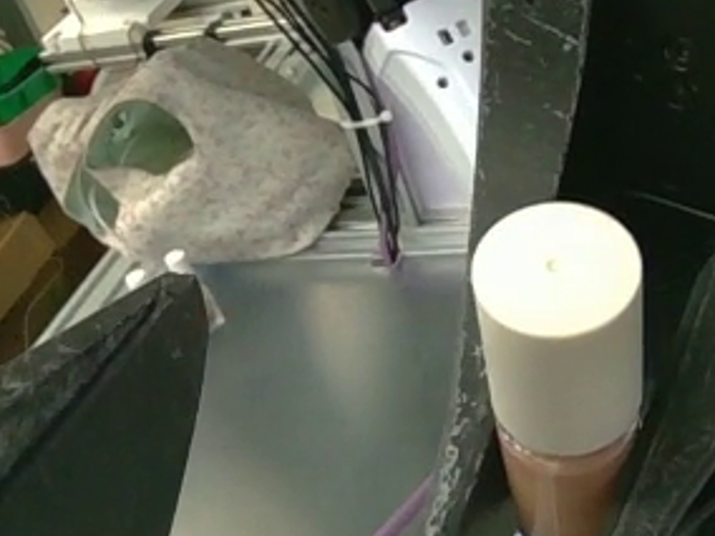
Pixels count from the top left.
Q1. From this vantage point, how far off is the white cap at pixel (557, 295)?
A. 29.4 centimeters
B. 14.4 centimeters
A1. B

Q2. From this vantage point, how far off is pixel (187, 413)?
A. 14.5 centimeters
B. 68.1 centimeters
C. 31.5 centimeters
A2. A

Q3. From this vantage point, how far off is pixel (74, 262)?
A. 402.6 centimeters
B. 673.2 centimeters
C. 240.8 centimeters
A3. C

Q4. From this vantage point, how far off is pixel (333, 270)?
A. 54.6 centimeters
B. 89.4 centimeters
A4. B

Q5. From this vantage point, how far off is pixel (308, 474)?
A. 108.2 centimeters
B. 48.7 centimeters
C. 72.6 centimeters
A5. C

Q6. From this vantage point, how far off is pixel (484, 111)?
A. 8.3 centimeters
B. 12.4 centimeters
C. 5.5 centimeters
D. 18.6 centimeters
A6. D

Q7. What distance separates pixel (89, 494) from the camera?
A. 7.2 centimeters
B. 11.1 centimeters
A7. B

Q8. Next, the distance between pixel (187, 413) and the white cap at pixel (557, 295).
A. 8.7 centimeters
B. 5.0 centimeters
A8. B

